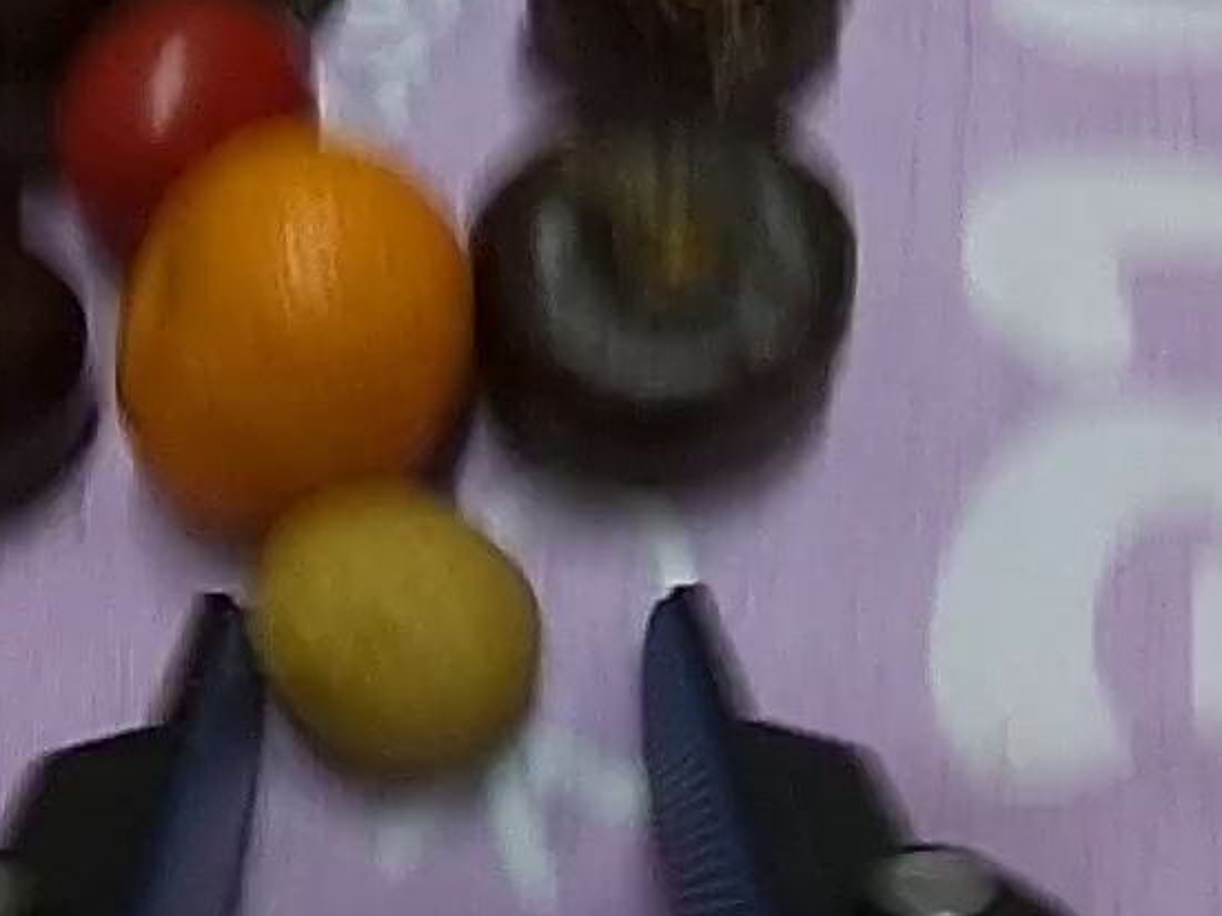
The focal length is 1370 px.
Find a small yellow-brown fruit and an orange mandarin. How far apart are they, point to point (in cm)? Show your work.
Small yellow-brown fruit: at (398, 626), depth ≈ 10.9 cm
Orange mandarin: at (296, 327), depth ≈ 11.8 cm
Difference in the image plane ≈ 2.6 cm
Depth difference = 11.8 - 10.9 = 0.9 cm
Distance = √(difference in the image plane² + depth difference²) = √(2.6² + 0.9²) = 2.8 cm
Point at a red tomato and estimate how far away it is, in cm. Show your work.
Pixel: (176, 105)
Edge pixels: (62, 179), (277, 11)
Size in the image = √((277 - 62)² + (179 - 11)²) = 273 px
Real size ≈ 3.1 cm
Distance = focal length · real size / size in the image = 1370 · 3.1 / 273 = 15.6 cm
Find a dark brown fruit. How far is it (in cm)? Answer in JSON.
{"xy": [662, 285], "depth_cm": 12.9}
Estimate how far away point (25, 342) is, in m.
0.131
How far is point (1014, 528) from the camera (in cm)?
13.2
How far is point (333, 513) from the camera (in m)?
0.118
